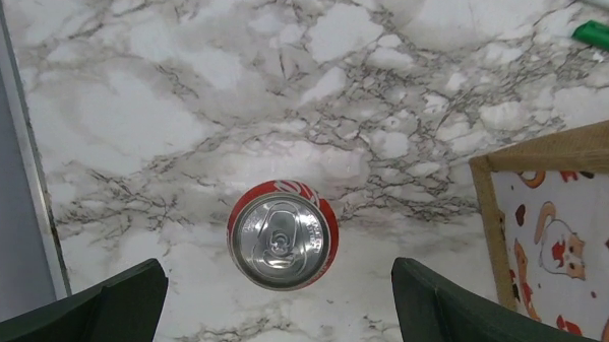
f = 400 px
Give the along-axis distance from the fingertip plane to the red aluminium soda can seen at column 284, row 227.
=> 5.2 cm
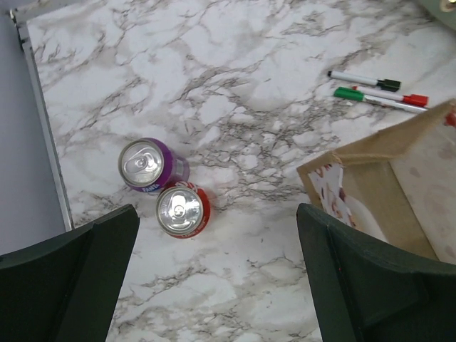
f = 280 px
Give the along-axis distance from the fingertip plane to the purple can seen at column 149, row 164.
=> 13.0 cm
